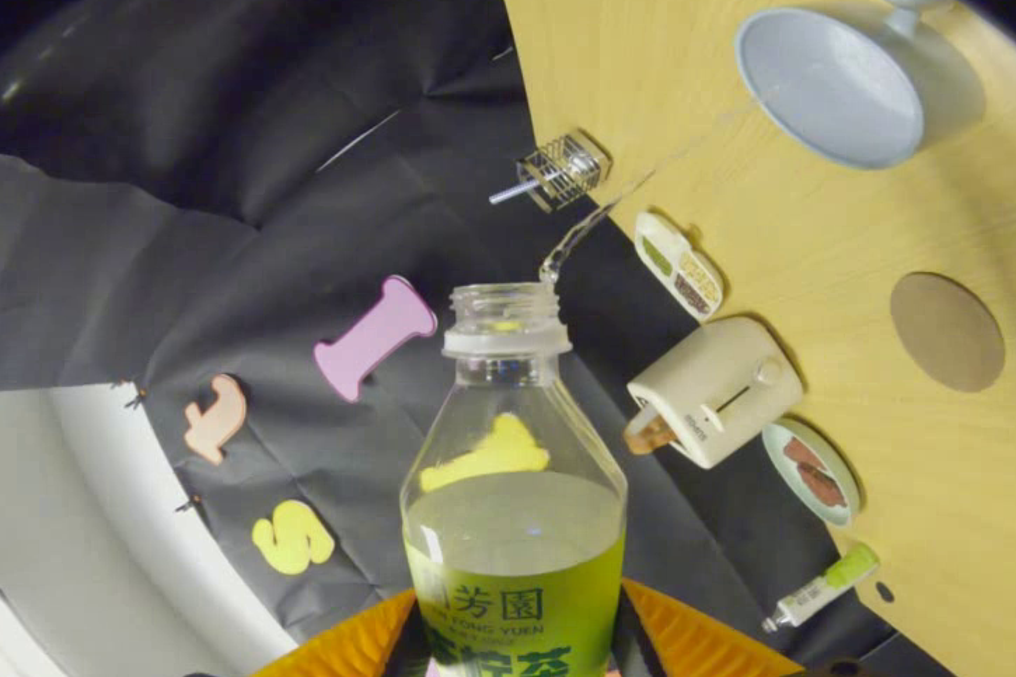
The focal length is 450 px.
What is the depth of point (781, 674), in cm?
6.8
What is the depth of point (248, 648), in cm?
114.1
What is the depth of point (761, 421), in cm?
55.6
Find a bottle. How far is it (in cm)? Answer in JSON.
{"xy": [513, 501], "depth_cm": 9.4}
